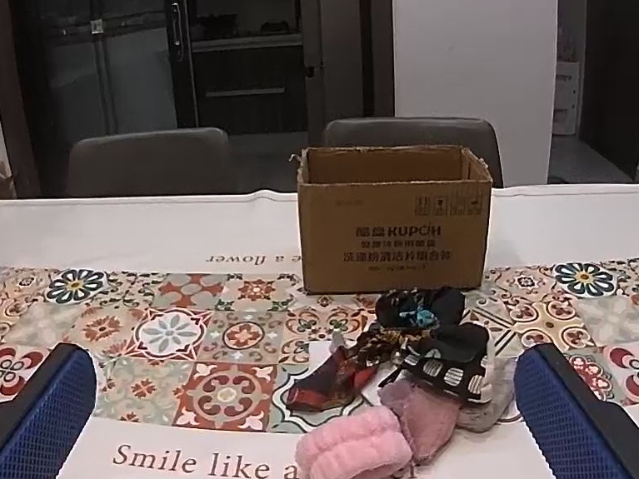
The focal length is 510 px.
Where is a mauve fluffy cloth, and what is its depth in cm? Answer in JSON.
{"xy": [424, 411], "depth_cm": 41.6}
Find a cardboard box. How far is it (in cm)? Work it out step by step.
Position in the image: (386, 216)
Edges: (299, 220), (489, 218)
Apparent size = sqrt((489 - 299)**2 + (220 - 218)**2) = 190 px
Physical size ~ 22.9 cm
Depth = focal length * physical size / apparent size = 510 * 22.9 / 190 = 61.5 cm
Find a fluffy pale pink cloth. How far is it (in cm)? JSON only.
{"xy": [359, 449], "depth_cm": 36.2}
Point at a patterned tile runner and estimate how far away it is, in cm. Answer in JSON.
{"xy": [192, 351], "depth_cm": 55.6}
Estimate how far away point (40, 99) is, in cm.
191.0
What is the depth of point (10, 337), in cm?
57.4
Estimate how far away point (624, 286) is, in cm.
60.0
